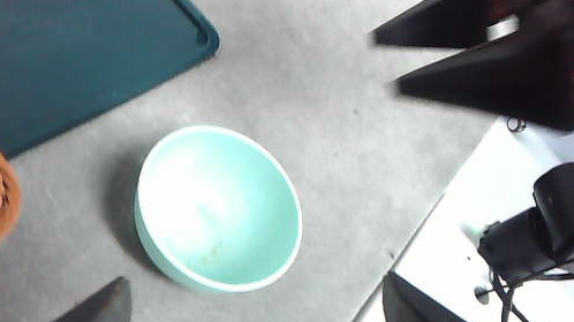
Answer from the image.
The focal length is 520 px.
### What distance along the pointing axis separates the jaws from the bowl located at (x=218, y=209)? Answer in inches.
10.6 inches or so.

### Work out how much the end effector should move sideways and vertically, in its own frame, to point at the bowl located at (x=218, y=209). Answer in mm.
In the gripper frame, pointing the fingers straight at the bowl located at (x=218, y=209) calls for a shift of 33 millimetres to the left and 107 millimetres down.

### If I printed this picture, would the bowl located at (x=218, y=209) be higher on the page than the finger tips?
Yes.

